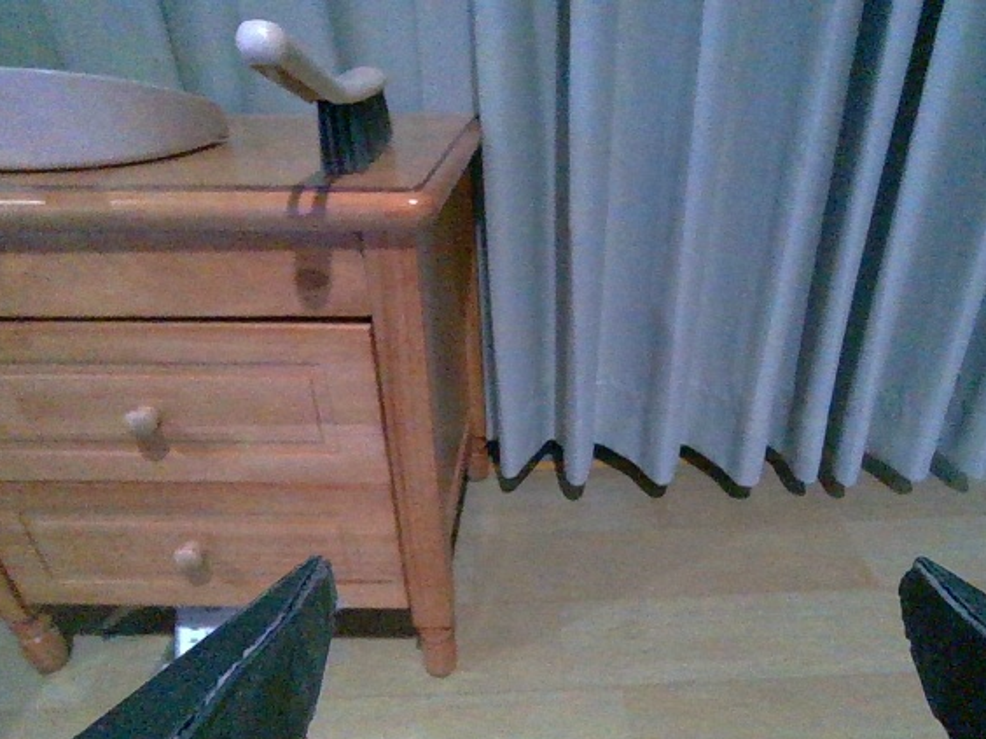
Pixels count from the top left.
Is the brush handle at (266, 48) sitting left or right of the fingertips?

Should be left.

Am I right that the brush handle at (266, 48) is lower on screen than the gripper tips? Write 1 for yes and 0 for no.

0.

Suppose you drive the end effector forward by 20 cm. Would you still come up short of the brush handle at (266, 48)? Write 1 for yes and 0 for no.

1

